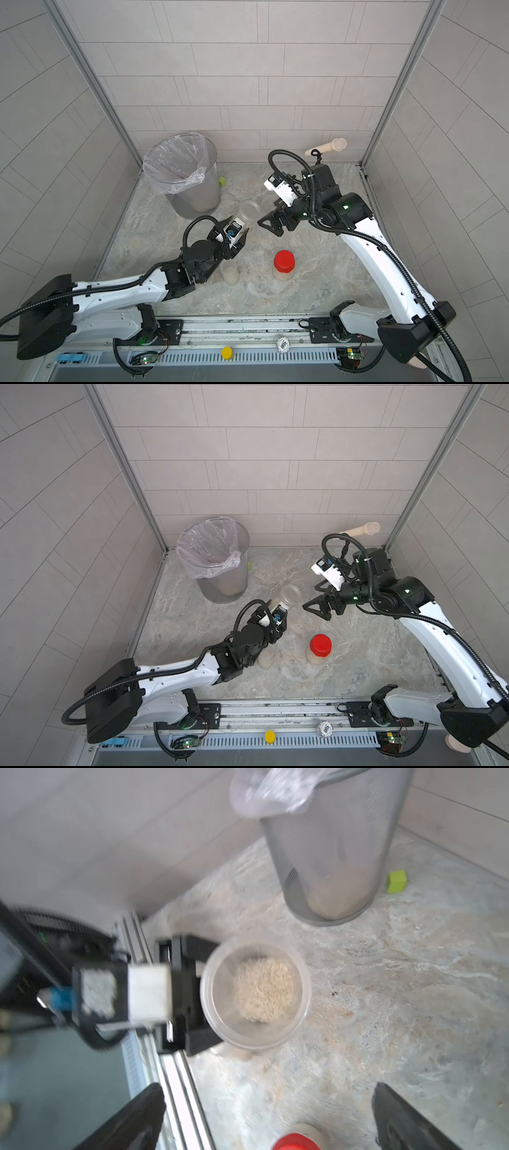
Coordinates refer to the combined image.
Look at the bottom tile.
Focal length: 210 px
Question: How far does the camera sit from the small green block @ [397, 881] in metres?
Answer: 0.448 metres

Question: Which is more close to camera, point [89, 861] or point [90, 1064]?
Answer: point [90, 1064]

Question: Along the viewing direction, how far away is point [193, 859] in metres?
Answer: 0.729 metres

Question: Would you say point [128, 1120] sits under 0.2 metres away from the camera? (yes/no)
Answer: yes

